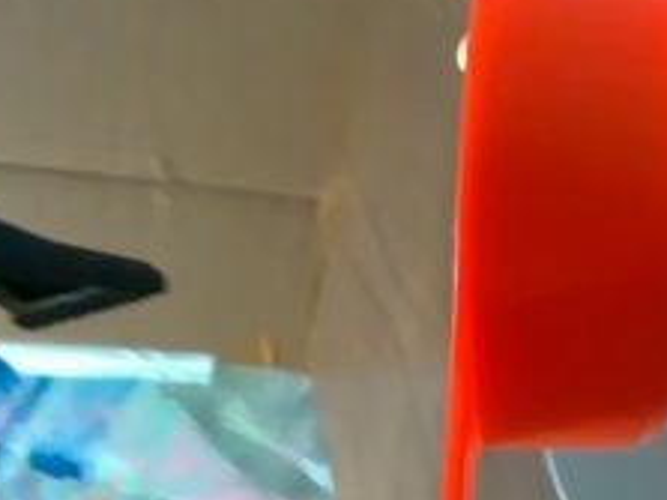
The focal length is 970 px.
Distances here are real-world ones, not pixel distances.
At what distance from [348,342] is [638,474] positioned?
654mm

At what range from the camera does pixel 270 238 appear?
1.051 m

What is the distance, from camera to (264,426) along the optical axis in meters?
1.151

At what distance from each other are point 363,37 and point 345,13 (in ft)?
0.102

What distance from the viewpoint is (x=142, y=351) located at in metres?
1.089

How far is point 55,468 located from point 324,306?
37.8cm

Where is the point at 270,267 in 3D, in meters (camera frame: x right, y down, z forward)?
(-0.064, 0.020, 1.065)

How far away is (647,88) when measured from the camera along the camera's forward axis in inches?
3.82

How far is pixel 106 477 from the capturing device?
1.149 meters

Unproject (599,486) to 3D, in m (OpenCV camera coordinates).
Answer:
(0.066, 0.059, 0.234)

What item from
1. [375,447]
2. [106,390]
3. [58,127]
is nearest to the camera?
[375,447]

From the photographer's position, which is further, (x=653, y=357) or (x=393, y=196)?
(x=393, y=196)

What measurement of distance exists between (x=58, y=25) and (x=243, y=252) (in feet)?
0.954

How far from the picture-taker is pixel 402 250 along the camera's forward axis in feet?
2.421

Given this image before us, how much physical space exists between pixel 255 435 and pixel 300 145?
36.0 centimetres

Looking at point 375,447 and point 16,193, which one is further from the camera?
point 16,193

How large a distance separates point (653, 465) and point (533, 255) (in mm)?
166

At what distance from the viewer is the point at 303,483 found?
1.191 m

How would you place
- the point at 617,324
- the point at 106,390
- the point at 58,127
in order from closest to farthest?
the point at 617,324 → the point at 58,127 → the point at 106,390

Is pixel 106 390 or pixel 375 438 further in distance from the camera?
pixel 106 390

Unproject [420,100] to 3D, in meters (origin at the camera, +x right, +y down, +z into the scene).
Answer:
(0.067, -0.112, 0.730)

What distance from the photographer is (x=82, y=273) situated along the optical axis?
0.324 metres

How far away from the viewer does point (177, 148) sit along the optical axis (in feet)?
3.280
